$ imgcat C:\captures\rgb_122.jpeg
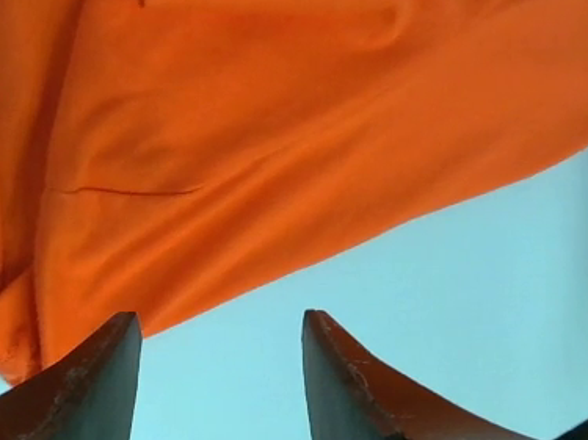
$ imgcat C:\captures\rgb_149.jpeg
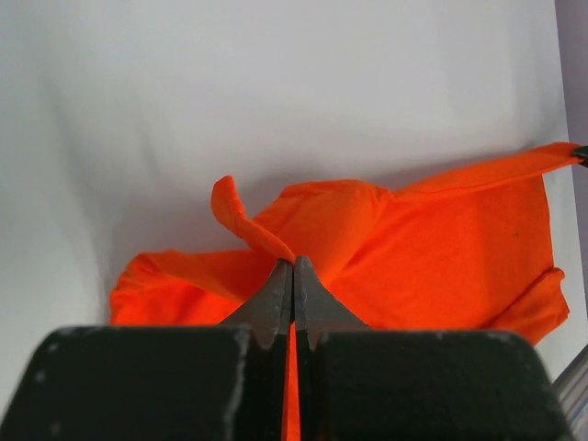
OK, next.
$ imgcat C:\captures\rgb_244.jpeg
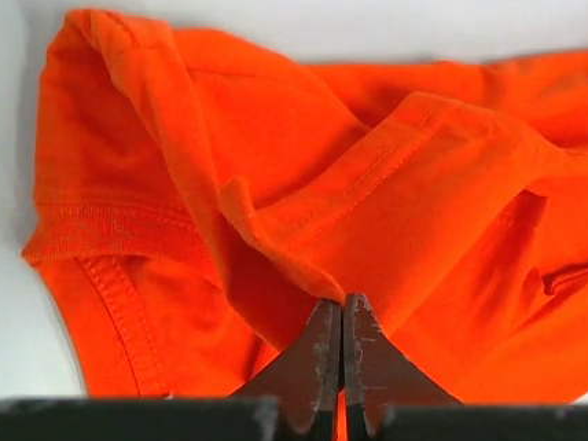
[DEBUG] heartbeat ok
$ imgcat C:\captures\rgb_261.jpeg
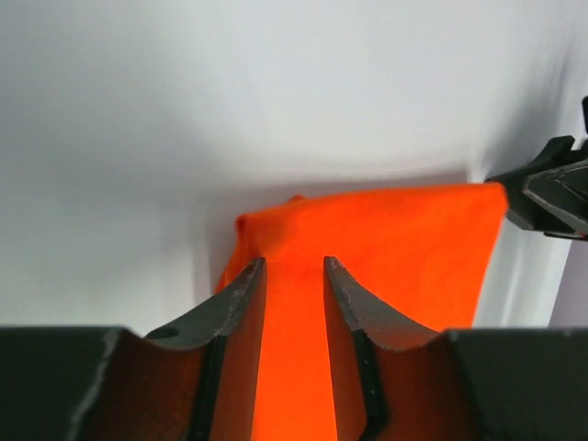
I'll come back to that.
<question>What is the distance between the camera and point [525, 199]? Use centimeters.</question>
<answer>30.6</answer>
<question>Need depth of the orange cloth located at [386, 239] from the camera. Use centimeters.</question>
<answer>22.0</answer>
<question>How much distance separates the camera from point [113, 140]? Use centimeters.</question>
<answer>12.5</answer>
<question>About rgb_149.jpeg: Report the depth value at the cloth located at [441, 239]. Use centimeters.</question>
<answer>40.6</answer>
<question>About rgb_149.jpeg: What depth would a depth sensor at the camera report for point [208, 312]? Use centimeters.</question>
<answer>25.3</answer>
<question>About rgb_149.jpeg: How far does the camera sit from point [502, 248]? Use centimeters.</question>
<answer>47.8</answer>
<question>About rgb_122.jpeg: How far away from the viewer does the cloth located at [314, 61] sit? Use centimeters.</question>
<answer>23.4</answer>
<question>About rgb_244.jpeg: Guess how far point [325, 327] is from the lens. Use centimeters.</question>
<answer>11.5</answer>
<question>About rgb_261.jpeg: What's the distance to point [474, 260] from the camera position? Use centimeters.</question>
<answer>29.2</answer>
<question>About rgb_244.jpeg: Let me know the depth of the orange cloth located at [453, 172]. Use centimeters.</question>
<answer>22.9</answer>
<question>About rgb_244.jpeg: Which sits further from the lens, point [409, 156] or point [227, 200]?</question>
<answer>point [409, 156]</answer>
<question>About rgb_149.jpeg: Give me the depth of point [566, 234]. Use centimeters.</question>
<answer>59.7</answer>
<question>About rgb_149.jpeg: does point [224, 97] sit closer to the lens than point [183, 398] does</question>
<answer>Nope.</answer>
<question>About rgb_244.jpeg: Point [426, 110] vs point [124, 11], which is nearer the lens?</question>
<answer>point [124, 11]</answer>
